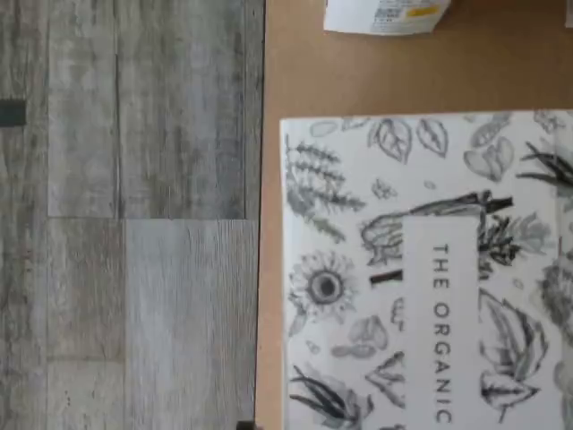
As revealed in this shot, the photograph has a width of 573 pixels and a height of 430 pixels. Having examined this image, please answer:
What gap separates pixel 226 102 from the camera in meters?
0.37

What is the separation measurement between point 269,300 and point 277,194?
58 mm

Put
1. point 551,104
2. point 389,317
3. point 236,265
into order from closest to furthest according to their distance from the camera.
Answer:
1. point 389,317
2. point 551,104
3. point 236,265

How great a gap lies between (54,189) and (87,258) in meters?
0.05

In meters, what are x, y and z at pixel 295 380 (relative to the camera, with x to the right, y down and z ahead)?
(0.000, 0.032, 0.112)

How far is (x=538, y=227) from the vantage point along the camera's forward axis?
0.348 feet

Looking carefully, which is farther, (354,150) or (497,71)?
(497,71)

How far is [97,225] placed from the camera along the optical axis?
370 millimetres

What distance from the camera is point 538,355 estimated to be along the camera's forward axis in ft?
0.34

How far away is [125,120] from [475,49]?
22.7 cm

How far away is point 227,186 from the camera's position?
1.209ft

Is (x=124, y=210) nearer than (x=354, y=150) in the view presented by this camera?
No

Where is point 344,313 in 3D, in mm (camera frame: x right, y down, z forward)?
(10, 18, 109)

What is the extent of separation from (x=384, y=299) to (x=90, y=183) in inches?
12.15

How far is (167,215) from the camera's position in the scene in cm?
36.9

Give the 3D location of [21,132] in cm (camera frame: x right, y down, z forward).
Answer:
(-18.6, -6.3, 37.1)

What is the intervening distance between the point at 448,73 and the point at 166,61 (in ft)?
0.62

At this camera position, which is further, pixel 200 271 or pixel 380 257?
pixel 200 271

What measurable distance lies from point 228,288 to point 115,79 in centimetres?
16.1

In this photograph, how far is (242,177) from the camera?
14.50 inches

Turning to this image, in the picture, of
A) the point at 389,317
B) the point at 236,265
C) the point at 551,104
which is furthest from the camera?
the point at 236,265

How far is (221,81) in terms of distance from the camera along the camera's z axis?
1.209 feet

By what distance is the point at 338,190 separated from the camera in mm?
110
